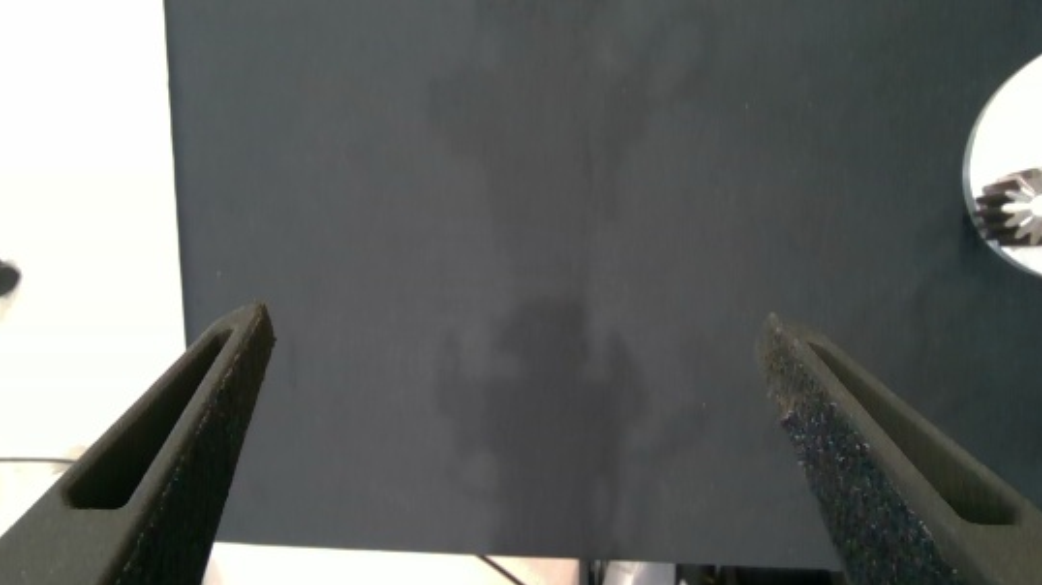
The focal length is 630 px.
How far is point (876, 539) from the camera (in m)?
0.088
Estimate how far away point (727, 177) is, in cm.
40.6
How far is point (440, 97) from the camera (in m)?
0.427
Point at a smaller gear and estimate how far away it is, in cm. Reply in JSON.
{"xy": [1029, 212], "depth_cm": 35.4}
